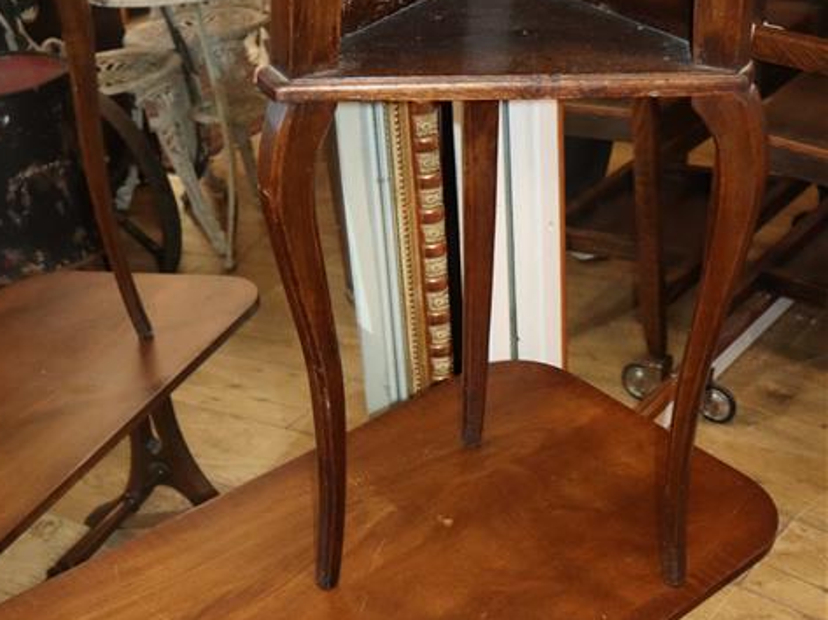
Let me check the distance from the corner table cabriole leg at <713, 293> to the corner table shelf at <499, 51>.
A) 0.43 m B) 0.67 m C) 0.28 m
C
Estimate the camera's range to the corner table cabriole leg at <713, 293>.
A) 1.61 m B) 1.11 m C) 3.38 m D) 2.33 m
A
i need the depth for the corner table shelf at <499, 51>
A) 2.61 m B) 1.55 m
B
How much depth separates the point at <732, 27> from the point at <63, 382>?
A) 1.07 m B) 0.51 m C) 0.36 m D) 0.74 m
D
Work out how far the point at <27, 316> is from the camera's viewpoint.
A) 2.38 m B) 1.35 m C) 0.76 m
A
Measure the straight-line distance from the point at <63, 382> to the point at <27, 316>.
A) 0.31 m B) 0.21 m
B
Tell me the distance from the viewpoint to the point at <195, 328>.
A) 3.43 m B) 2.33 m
B
